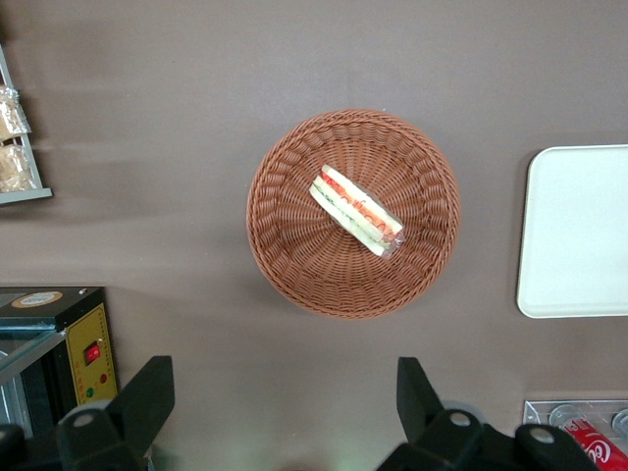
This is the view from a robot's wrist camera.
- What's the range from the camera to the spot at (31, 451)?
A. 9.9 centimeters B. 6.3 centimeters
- A
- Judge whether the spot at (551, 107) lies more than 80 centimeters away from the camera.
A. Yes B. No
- B
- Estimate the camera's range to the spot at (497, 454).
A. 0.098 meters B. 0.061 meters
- A
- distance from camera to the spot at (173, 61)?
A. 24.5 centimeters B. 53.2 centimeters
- B
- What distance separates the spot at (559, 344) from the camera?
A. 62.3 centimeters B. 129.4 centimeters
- A
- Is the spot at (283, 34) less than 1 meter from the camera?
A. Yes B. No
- A
